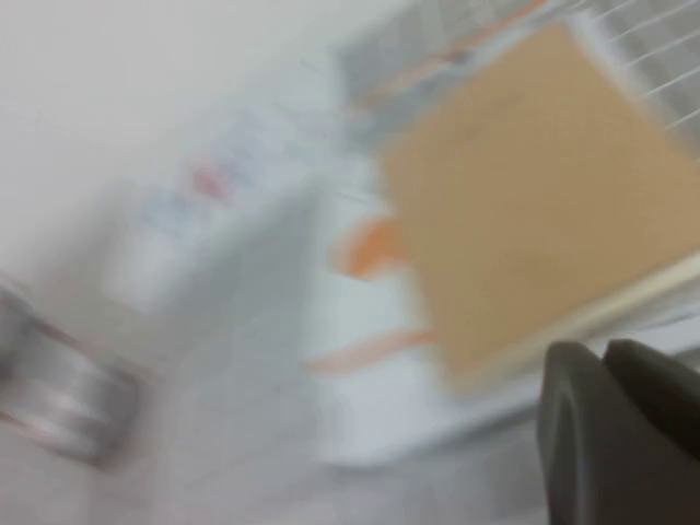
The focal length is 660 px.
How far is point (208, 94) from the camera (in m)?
0.709
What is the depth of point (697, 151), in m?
0.333
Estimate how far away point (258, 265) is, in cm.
52.4
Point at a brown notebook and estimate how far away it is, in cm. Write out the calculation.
Pixel: (548, 202)
Opposite edges: (411, 259), (662, 133)
Apparent size = √((662 - 411)² + (259 - 133)²) = 281 px
Actual size ≈ 12.5 cm
Distance = focal length × actual size / apparent size = 660 × 12.5 / 281 = 29.4 cm
